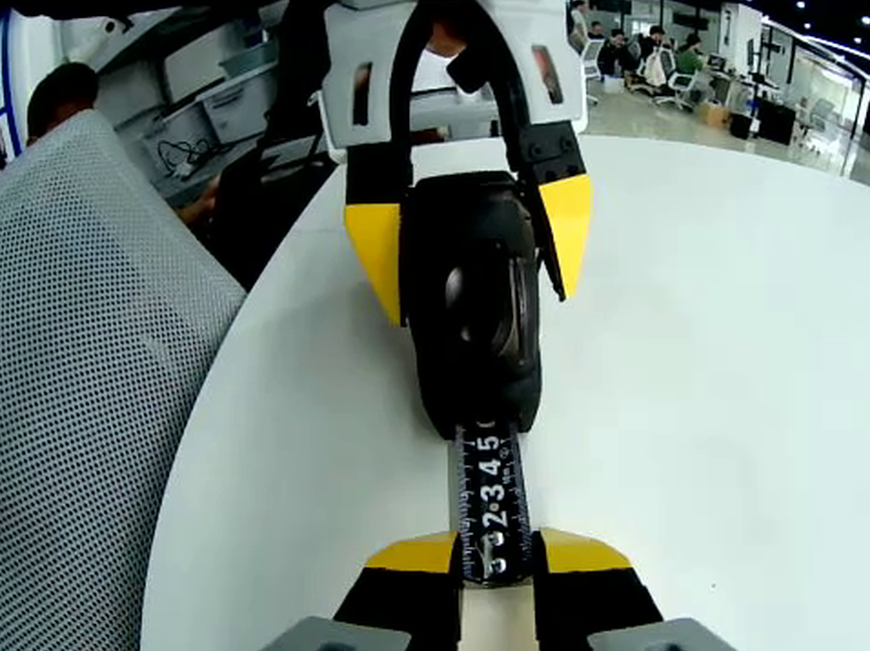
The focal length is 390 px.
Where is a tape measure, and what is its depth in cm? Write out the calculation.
Location: (492, 488)
Edges: (459, 506), (525, 502)
Span in pixels = sqrt((525 - 459)**2 + (506 - 502)**2) = 66 px
Real span ~ 2.1 cm
Depth = focal length * real span / span in pixels = 390 * 2.1 / 66 = 12.4 cm
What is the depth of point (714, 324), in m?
0.190
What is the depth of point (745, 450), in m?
0.137
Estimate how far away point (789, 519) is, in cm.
11.2
